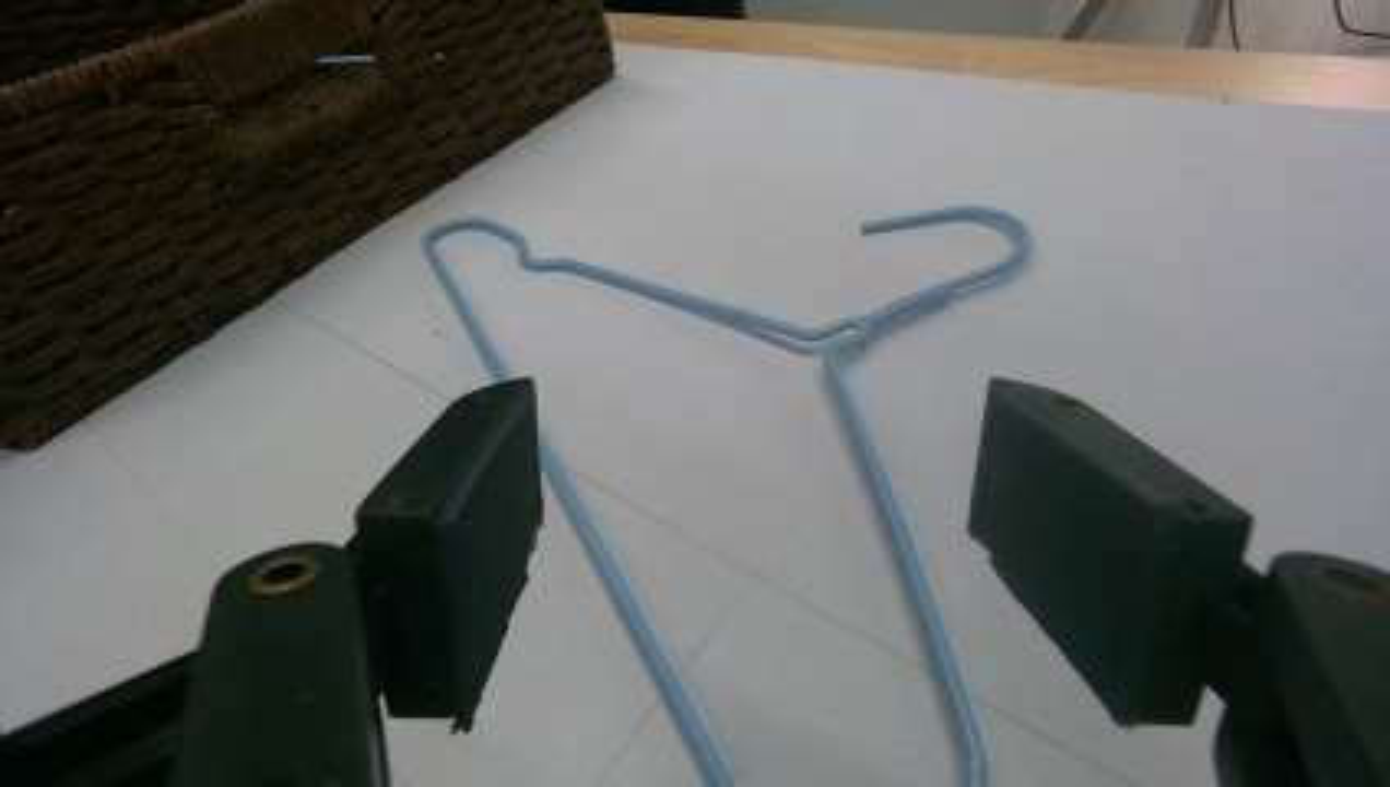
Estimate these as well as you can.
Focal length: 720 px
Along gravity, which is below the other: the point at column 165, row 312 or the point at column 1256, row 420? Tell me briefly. The point at column 1256, row 420 is lower.
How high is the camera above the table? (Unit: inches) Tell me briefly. The camera is at 6.8 in.
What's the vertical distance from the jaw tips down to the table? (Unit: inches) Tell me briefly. The drop is 3.4 in.
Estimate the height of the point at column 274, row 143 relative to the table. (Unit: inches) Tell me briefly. Its height is 2.4 in.
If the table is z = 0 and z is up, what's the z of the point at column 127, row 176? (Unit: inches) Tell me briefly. Its height is 2.9 in.
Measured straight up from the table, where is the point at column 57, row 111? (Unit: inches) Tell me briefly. It's 4.1 in up.
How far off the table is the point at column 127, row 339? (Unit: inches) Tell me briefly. It's 0.8 in up.
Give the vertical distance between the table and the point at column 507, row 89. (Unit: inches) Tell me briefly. It's 1.1 in up.
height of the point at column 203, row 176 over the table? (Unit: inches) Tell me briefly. It's 2.4 in up.
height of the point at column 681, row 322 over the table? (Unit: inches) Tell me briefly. Its height is 0.0 in.
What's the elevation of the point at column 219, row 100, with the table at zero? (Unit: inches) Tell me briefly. Its height is 3.4 in.
